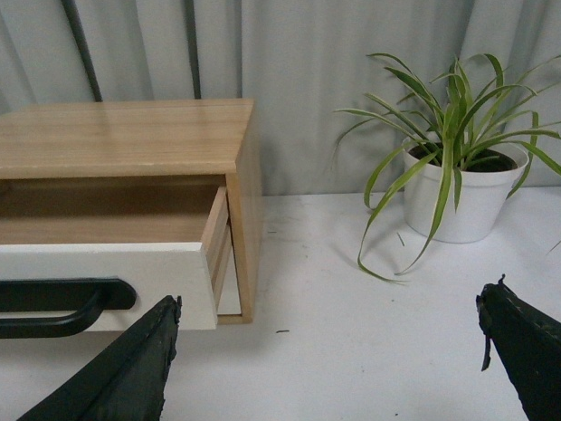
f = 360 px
Input: Figure out whether the point at (x=265, y=256) or the drawer at pixel (x=113, y=271) is nearer the camera.
A. the drawer at pixel (x=113, y=271) B. the point at (x=265, y=256)
Output: A.
Input: Say whether the point at (x=266, y=10) sits closer to the lens than the point at (x=551, y=330) does.
A. Yes B. No
Output: B.
Input: Determine the distance from the drawer at pixel (x=113, y=271) to the point at (x=14, y=34).
A. 19.7 inches B. 13.0 inches
Output: A.
